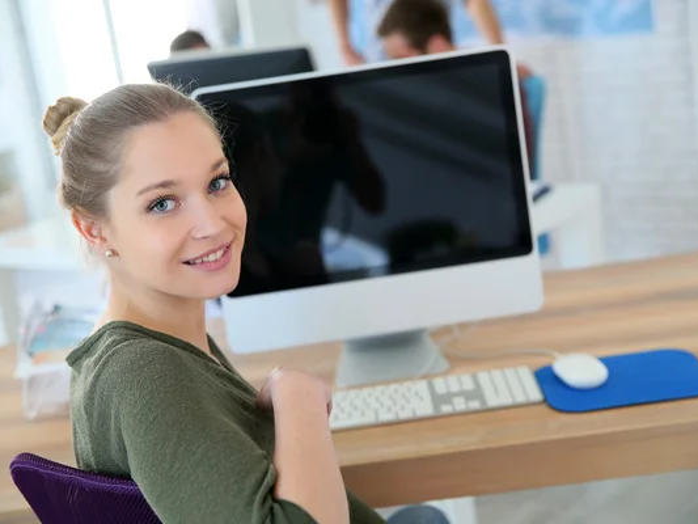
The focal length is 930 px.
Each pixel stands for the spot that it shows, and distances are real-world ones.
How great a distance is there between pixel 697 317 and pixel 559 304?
246 millimetres

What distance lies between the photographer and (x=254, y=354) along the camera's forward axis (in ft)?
5.52

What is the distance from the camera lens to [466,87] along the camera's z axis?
1412 mm

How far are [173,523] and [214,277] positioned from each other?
1.01 feet

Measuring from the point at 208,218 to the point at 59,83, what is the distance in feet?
14.0

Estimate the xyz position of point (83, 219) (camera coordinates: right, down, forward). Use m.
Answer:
(-0.29, -0.05, 1.03)

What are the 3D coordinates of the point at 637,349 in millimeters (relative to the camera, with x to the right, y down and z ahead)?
(450, 136, 1457)

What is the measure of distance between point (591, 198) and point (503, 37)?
4.02ft

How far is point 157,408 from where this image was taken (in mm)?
846

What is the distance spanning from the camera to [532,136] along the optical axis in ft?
9.04

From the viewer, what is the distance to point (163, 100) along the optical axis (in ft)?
3.30

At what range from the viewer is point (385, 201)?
1.44 meters

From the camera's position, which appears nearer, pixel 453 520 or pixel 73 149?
pixel 73 149

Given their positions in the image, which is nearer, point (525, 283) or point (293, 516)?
point (293, 516)

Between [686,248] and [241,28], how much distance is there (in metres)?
2.14

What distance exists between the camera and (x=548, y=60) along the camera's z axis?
371 centimetres

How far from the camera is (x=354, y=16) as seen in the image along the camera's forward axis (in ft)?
12.8

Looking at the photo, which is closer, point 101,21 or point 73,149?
point 73,149

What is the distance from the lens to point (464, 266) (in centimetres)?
146

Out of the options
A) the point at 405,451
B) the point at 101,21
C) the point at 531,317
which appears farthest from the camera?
the point at 101,21

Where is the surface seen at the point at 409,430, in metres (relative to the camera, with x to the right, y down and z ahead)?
(0.08, 0.24, 1.30)

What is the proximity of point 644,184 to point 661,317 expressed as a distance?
88.4 inches

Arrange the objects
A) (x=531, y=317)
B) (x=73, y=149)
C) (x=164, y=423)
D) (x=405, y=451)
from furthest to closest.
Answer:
(x=531, y=317), (x=405, y=451), (x=73, y=149), (x=164, y=423)
